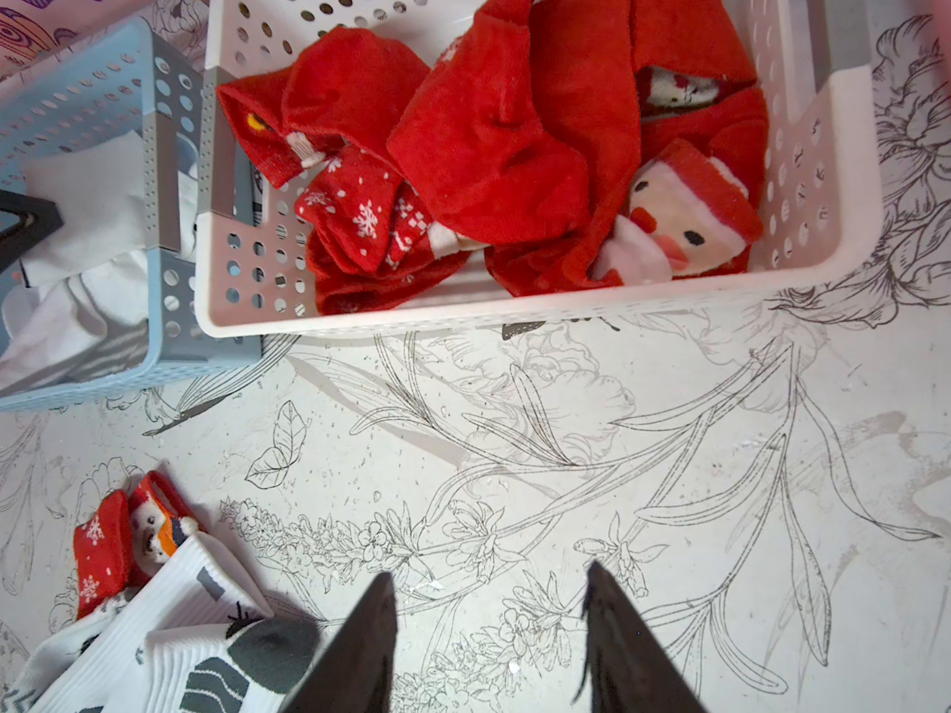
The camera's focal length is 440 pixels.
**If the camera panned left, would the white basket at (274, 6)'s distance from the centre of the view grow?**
No.

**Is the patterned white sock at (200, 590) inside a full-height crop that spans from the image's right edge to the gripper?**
No.

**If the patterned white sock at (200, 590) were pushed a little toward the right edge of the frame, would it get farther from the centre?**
No.

